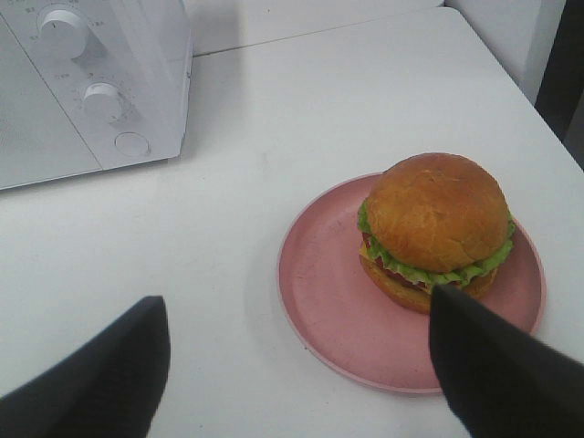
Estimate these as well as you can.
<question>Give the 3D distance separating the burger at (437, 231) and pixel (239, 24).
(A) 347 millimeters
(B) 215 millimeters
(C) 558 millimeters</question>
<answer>C</answer>
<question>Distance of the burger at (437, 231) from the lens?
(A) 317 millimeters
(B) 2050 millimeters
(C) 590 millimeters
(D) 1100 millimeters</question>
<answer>A</answer>
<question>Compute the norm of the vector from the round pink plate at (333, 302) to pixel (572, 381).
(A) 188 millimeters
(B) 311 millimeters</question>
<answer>B</answer>
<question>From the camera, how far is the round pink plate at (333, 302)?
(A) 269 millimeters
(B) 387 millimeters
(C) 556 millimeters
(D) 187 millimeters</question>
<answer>B</answer>
